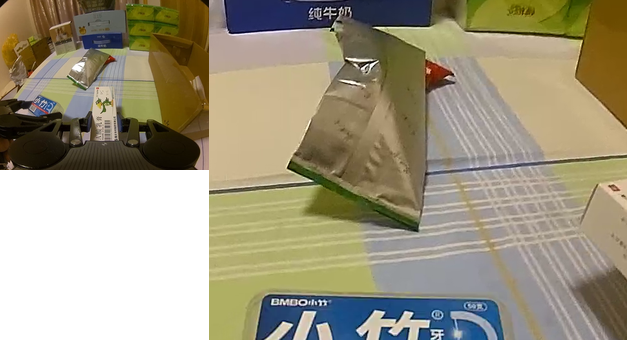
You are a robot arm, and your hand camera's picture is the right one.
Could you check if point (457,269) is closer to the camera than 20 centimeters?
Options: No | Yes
No
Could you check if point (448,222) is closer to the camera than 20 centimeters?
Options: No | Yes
No
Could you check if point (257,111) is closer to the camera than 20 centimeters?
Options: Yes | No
No
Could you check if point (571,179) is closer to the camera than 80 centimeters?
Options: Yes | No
Yes
